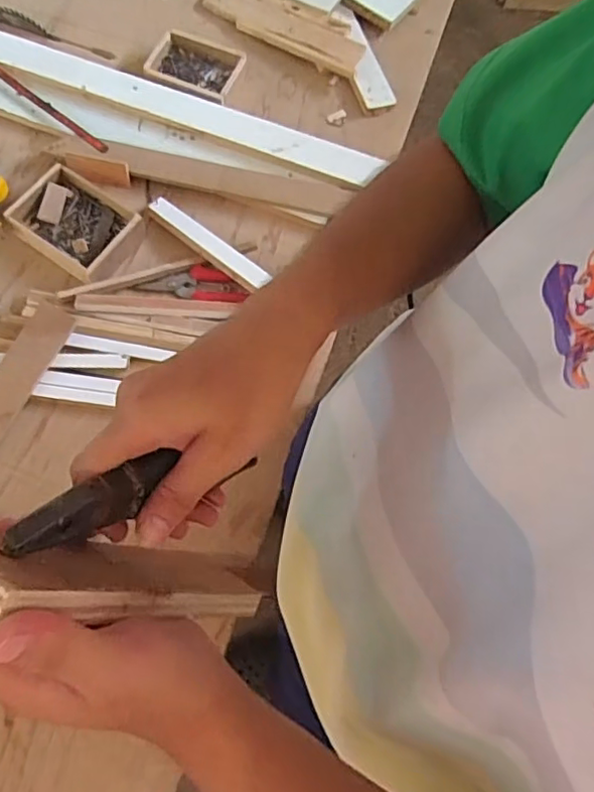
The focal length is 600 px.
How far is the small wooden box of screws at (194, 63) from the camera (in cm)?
89.9
